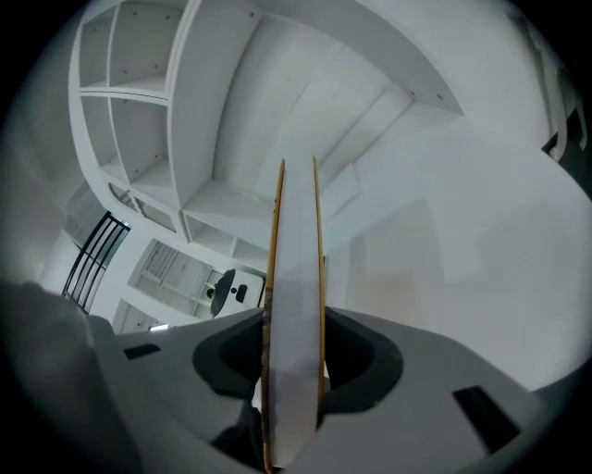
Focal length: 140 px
Question: Would you say the point at (419, 262) sits under 86 millimeters away from the camera? (Y/N)
Answer: N

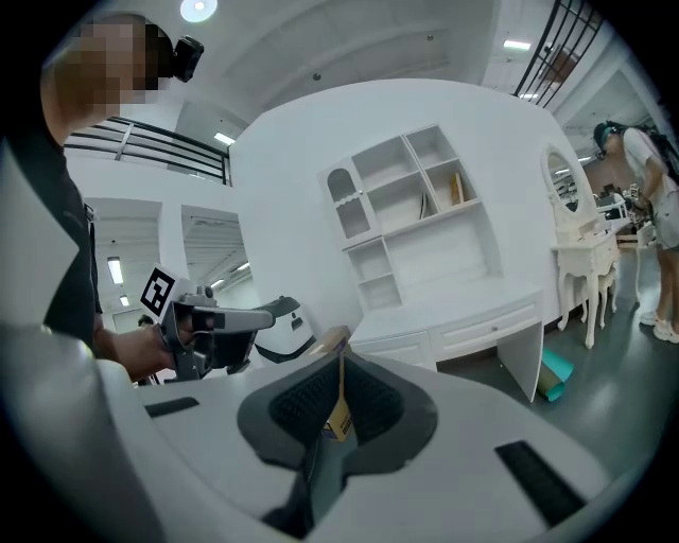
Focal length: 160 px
Question: Would you say the point at (361, 135) sits under 900 millimeters away from the camera? (Y/N)
Answer: N

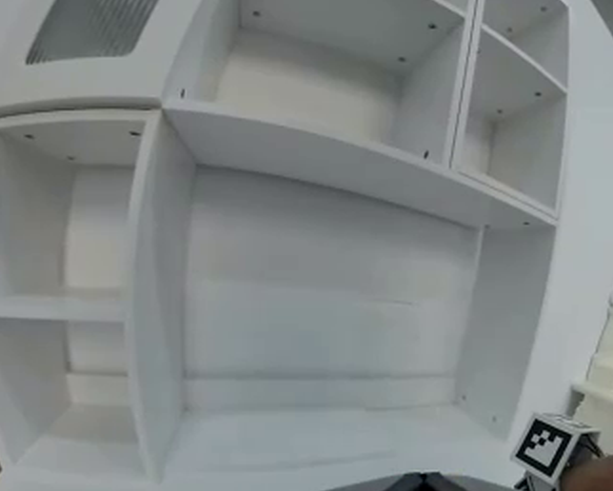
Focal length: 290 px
Question: Would you say the point at (589, 297) sits under 600 millimeters away from the camera? (Y/N)
Answer: N

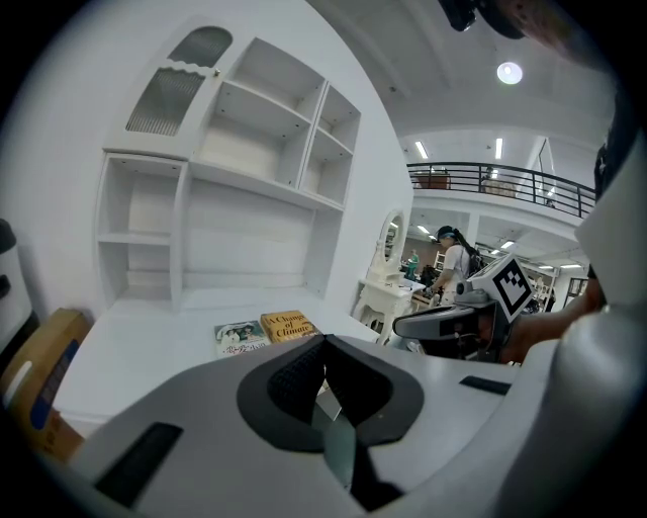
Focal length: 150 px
Question: Would you say the point at (432, 230) sits under 2000 millimeters away from the camera? (Y/N)
Answer: N

